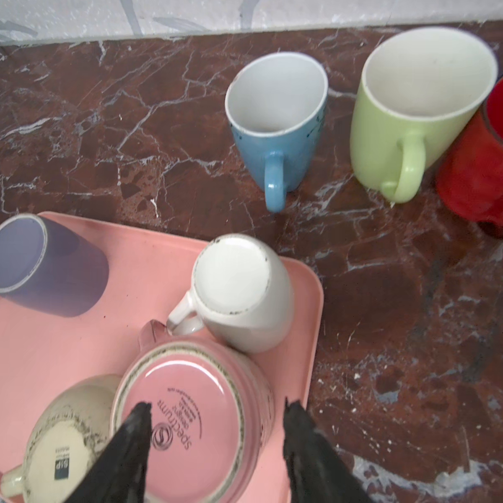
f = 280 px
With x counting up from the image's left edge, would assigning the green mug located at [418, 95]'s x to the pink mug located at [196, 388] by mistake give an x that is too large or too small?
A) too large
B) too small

A) too large

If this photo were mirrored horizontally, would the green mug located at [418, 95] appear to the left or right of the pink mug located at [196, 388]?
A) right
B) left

B) left

